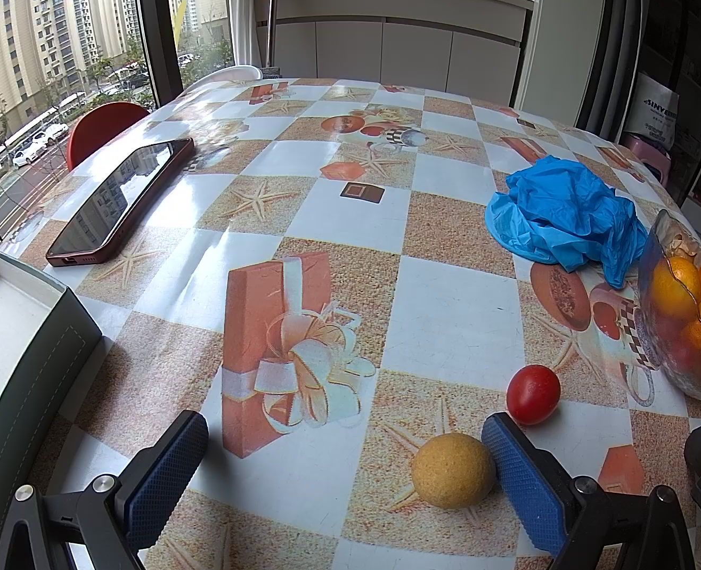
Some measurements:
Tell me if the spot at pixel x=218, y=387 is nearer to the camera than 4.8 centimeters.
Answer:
No.
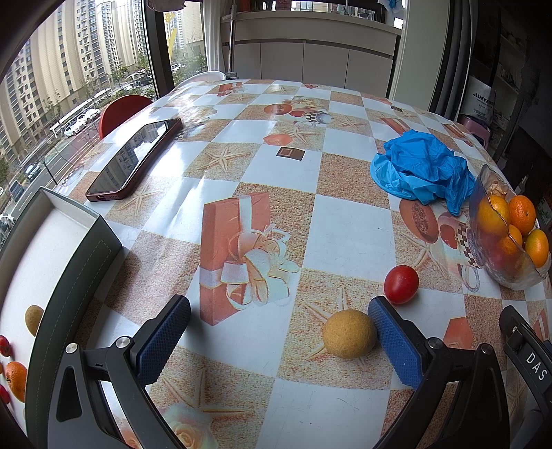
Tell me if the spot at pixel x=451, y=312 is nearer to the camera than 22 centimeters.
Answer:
Yes.
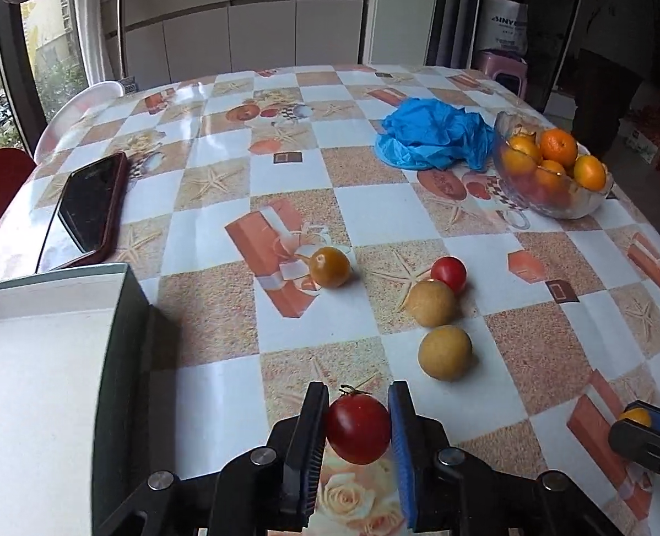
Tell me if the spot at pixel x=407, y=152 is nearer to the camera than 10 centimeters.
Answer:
No.
